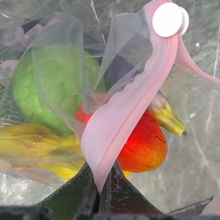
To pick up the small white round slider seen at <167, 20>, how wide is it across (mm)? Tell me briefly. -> Around 17 mm, I'd say.
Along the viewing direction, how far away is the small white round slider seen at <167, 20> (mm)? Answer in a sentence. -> That's 136 mm.
